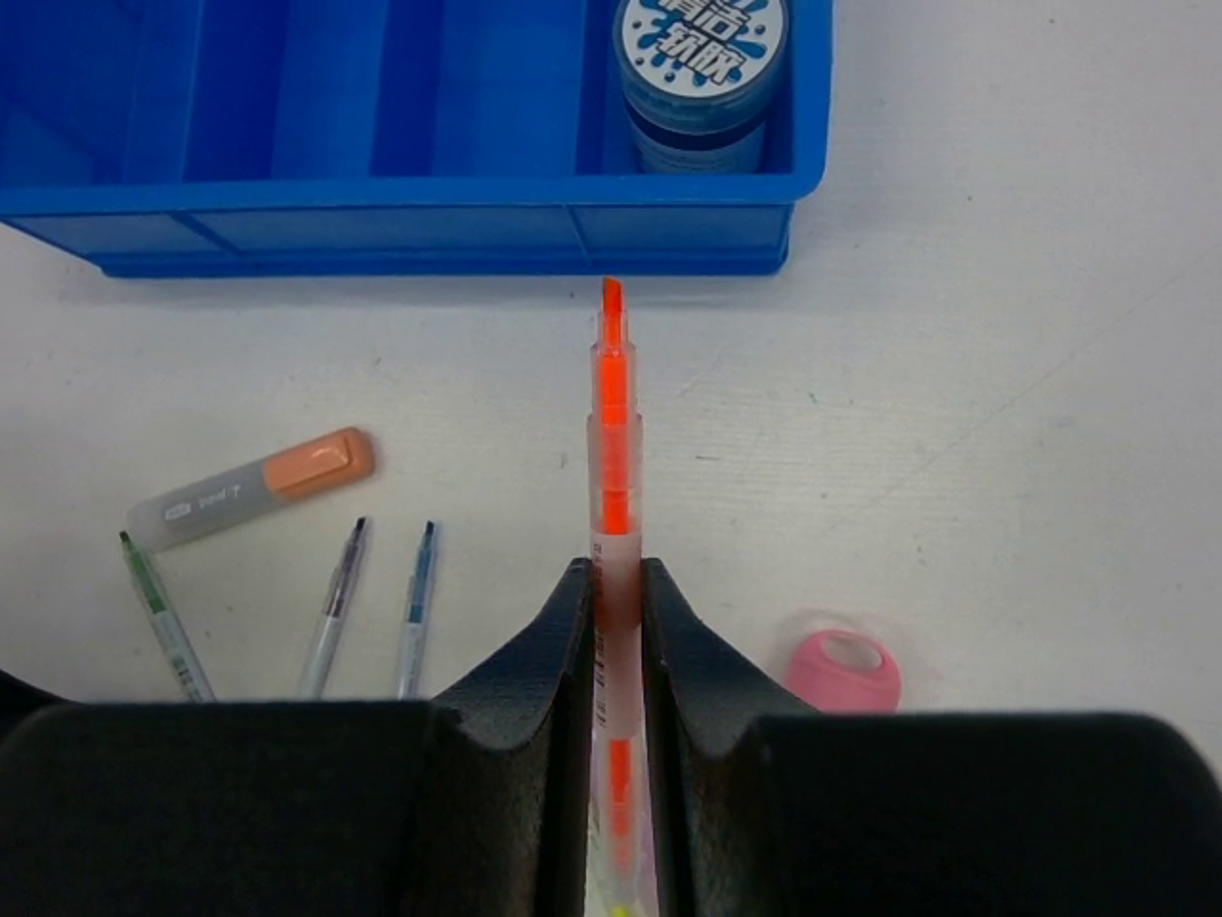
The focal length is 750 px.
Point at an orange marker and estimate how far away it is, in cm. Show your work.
Location: (222, 501)
Edge pixels: (242, 467), (259, 514)
Size in the image = √((259 − 242)² + (514 − 467)²) = 50 px
Actual size ≈ 2.2 cm
Depth = focal length × actual size / size in the image = 750 × 2.2 / 50 = 33.0 cm
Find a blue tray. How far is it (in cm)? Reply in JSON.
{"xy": [188, 138], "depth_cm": 30.8}
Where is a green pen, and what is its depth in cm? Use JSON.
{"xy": [167, 629], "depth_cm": 34.1}
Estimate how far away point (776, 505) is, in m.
0.320
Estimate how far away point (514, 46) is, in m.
0.355
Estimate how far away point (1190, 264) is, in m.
0.312
